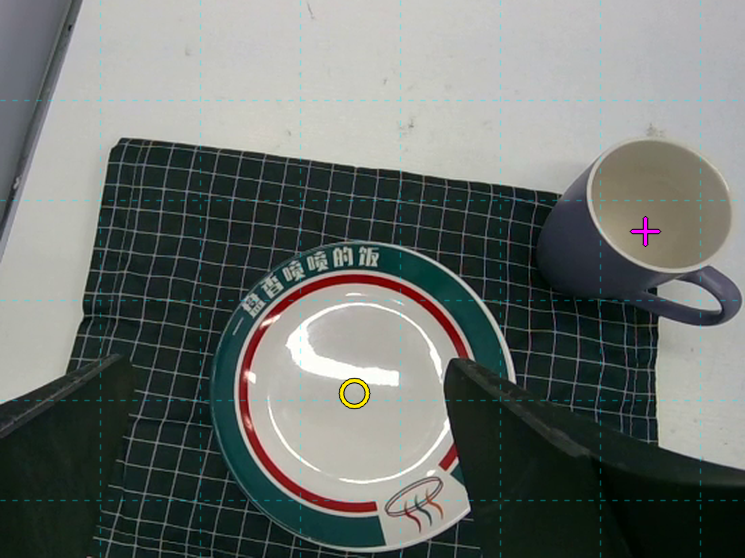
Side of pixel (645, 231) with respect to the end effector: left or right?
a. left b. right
b
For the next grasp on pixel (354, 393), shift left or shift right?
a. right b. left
a
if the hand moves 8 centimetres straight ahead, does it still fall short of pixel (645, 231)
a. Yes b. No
a
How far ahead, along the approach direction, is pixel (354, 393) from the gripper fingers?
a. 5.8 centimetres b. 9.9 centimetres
b
